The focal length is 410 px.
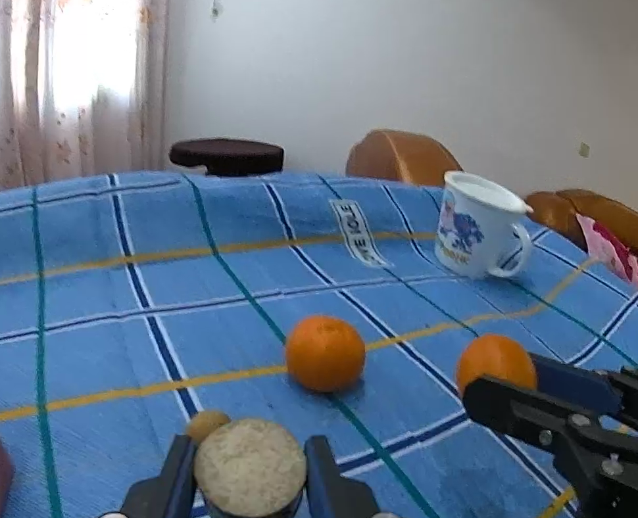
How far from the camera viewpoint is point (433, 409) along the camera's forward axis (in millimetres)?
220

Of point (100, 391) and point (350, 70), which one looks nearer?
point (100, 391)

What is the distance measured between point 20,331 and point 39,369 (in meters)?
0.049

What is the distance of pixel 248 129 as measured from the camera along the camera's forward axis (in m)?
2.421

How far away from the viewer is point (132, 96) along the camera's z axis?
1.852m

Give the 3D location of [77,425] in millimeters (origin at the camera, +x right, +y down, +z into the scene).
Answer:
(-119, 79, 160)

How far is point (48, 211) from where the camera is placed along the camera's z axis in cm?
30.5

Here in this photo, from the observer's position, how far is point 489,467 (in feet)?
0.603

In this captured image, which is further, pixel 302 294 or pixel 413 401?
pixel 302 294

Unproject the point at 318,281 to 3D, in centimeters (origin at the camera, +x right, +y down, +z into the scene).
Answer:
(0.0, 1.9, 34.7)

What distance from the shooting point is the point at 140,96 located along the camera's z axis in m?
1.934

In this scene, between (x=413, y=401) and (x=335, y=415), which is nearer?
(x=335, y=415)

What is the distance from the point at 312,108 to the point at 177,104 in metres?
0.833

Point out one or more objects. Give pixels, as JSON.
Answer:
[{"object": "small brown round fruit", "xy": [207, 423]}]

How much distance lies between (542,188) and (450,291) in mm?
2698

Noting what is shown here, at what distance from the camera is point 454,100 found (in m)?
2.354

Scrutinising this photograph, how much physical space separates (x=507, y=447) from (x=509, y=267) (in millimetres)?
267

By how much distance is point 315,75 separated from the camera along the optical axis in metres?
2.310
